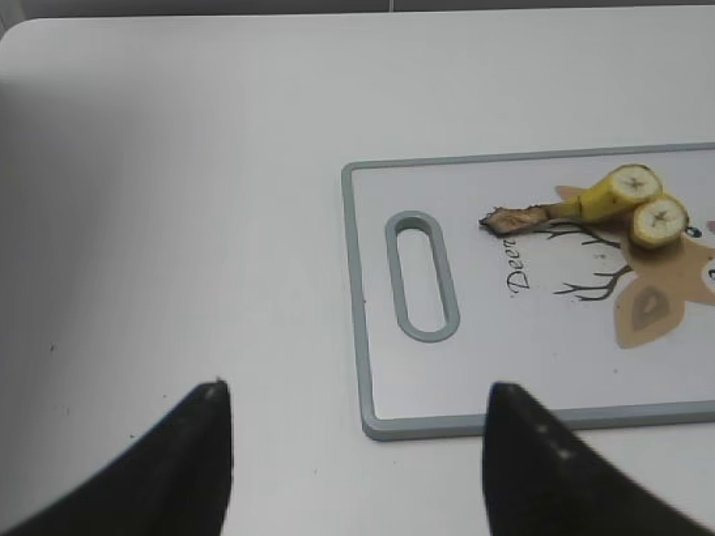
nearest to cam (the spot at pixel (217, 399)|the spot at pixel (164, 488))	The spot at pixel (164, 488).
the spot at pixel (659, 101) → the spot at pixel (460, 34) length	19.2 cm.
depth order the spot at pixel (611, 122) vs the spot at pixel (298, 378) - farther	The spot at pixel (611, 122).
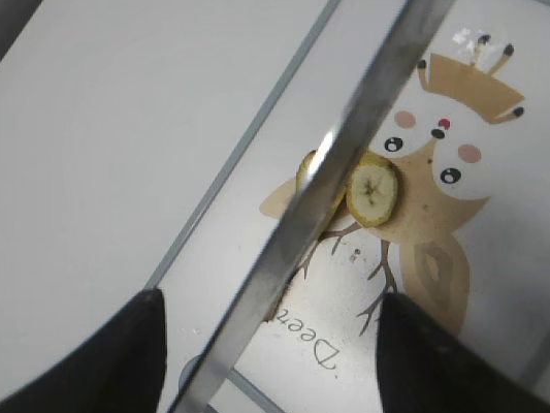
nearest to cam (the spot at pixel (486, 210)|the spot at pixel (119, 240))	The spot at pixel (486, 210).
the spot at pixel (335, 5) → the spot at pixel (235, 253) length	18.1 cm.
